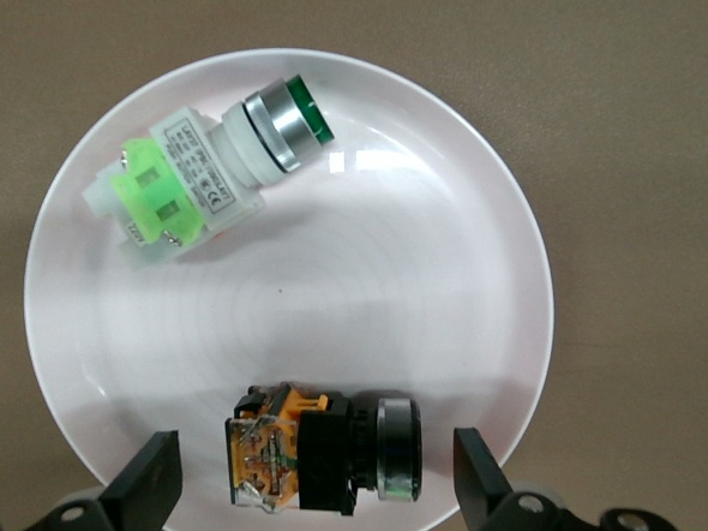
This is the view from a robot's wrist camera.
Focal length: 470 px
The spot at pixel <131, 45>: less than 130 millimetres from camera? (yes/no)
no

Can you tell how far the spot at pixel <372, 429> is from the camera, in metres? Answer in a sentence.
The z-distance from the camera to the spot at pixel <372, 429> is 0.161 metres.

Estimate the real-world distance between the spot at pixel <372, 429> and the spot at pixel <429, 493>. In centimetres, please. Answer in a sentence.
The spot at pixel <372, 429> and the spot at pixel <429, 493> are 4.0 centimetres apart.

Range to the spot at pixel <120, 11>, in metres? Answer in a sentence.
The spot at pixel <120, 11> is at a depth of 0.163 metres.

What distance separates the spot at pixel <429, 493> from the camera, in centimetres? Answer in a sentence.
Relative to the camera, the spot at pixel <429, 493> sits at a depth of 17.6 centimetres.

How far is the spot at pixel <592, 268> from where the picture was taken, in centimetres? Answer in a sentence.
The spot at pixel <592, 268> is at a depth of 17.5 centimetres.

